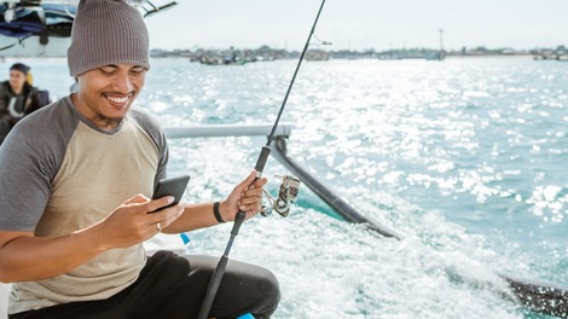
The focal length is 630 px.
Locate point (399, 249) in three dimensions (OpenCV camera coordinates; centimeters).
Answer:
(143, 112, 788)

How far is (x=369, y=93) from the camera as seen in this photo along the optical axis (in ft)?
178

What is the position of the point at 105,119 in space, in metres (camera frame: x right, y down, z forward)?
(-0.68, -0.15, 2.39)

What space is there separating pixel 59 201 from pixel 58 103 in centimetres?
37

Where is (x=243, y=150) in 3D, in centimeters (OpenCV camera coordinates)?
(-101, -22, 1566)

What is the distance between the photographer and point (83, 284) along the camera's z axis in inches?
96.5

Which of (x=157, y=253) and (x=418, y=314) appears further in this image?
(x=418, y=314)

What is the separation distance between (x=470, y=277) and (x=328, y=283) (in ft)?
5.15

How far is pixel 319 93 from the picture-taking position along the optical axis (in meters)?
52.1

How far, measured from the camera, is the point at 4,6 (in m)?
7.01

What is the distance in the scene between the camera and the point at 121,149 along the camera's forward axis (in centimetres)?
245

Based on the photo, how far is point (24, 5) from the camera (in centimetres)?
556

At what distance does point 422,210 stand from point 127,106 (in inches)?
367

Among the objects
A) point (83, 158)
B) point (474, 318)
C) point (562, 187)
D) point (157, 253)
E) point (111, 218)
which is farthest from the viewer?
point (562, 187)

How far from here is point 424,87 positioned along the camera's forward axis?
214 ft

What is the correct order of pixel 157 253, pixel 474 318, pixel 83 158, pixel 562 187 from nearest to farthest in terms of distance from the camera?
pixel 83 158
pixel 157 253
pixel 474 318
pixel 562 187

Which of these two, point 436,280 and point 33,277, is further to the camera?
point 436,280

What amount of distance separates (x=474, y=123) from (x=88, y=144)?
2817cm

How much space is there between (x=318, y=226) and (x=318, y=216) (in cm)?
56

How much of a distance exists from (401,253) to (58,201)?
19.7 ft

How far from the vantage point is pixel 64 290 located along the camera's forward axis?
242cm

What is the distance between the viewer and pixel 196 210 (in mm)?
2822

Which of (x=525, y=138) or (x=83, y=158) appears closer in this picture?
(x=83, y=158)
